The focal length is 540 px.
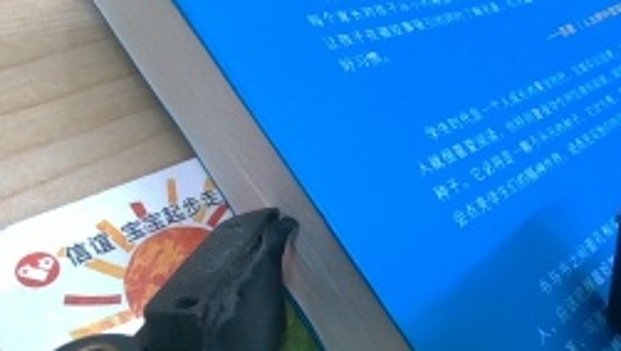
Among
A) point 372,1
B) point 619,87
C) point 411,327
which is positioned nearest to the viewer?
point 411,327

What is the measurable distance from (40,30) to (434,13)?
0.10 meters

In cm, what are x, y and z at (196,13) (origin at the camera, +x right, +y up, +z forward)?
(-1.7, 2.5, 8.9)

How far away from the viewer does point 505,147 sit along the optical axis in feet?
0.32

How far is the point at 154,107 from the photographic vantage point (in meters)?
0.14

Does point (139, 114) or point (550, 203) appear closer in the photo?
point (550, 203)

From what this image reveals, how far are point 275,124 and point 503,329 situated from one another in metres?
0.05

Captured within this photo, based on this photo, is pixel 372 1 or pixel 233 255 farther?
pixel 372 1

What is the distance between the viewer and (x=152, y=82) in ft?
0.37

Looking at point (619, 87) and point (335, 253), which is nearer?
point (335, 253)

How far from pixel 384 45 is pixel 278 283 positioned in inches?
1.83

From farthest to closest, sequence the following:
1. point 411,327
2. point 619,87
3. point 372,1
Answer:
point 619,87, point 372,1, point 411,327

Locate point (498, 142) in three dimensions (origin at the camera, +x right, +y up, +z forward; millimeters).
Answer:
(35, 6, 96)

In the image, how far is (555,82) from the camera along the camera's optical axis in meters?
0.11

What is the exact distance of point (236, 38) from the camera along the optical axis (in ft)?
0.29

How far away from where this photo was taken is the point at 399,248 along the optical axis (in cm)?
7.9

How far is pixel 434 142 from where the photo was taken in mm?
91

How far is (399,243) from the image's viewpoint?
3.12 inches

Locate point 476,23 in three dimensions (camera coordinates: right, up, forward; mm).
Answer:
(35, 32, 113)

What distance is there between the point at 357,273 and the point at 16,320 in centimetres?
6.3

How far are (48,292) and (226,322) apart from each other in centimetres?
5.1

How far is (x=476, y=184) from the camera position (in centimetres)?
8.9

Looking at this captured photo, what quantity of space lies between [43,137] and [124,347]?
0.267 ft
